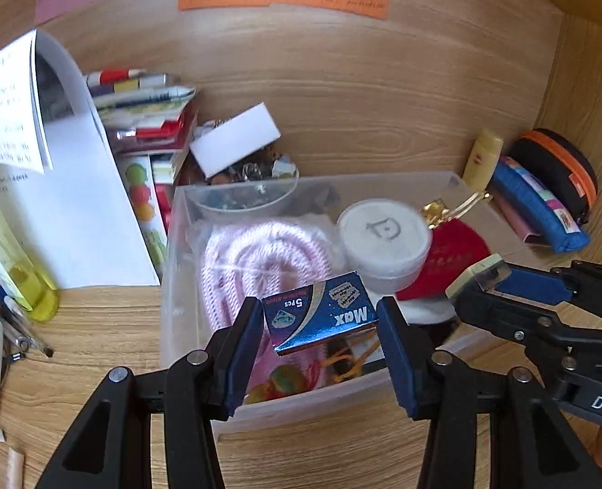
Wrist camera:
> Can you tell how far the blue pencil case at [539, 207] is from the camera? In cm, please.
It's 25.2 cm away.
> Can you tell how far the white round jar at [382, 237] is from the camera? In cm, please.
It's 17.4 cm away.
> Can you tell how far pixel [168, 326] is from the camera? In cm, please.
It's 11.5 cm away.
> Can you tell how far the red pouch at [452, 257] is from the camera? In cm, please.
It's 18.5 cm away.
